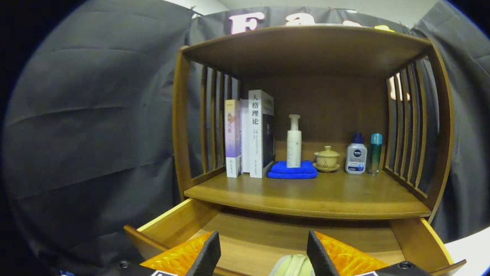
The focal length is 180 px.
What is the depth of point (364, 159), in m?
0.49
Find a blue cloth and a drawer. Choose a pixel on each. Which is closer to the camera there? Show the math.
Blue cloth: pixel (280, 172), depth ≈ 48.8 cm
Drawer: pixel (260, 236), depth ≈ 38.9 cm
Depths: 38.9 < 48.8
Closer to the camera: drawer
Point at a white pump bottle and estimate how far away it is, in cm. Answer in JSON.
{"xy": [293, 134], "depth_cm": 52.7}
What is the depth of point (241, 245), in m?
0.35
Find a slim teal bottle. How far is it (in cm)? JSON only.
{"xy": [377, 139], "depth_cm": 46.5}
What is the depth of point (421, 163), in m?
0.30
